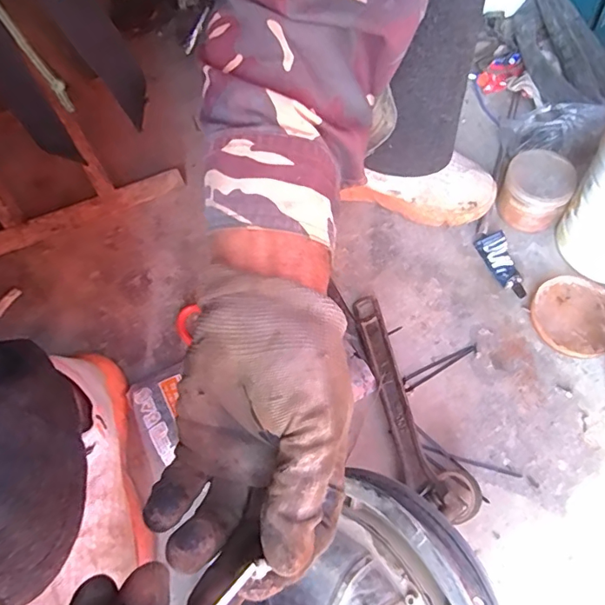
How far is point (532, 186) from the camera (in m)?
0.585
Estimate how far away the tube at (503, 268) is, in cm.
60.0
